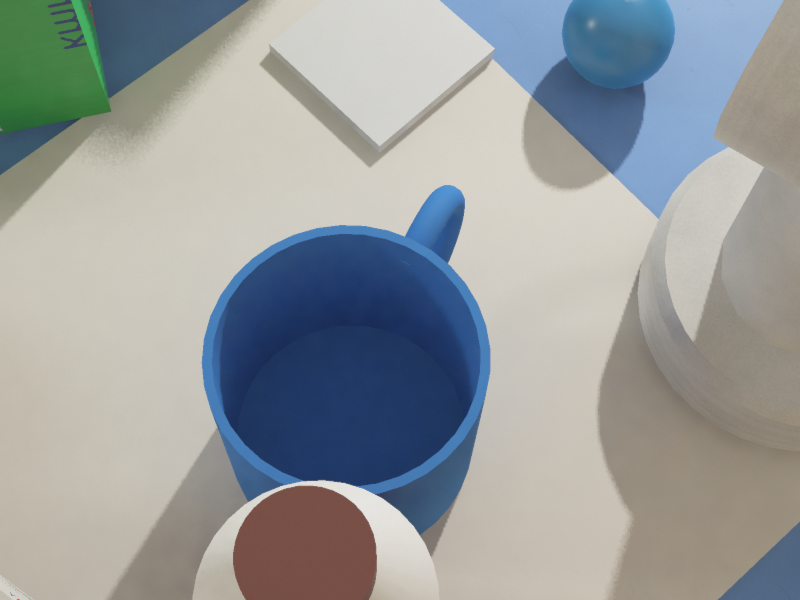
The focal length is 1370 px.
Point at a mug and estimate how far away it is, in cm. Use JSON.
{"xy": [353, 363], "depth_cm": 49.0}
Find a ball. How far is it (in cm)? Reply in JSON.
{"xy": [618, 40], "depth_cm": 50.6}
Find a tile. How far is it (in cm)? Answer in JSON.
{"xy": [381, 60], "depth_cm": 53.6}
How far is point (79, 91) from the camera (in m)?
0.513
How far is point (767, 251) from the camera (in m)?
0.426
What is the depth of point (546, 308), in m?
0.503
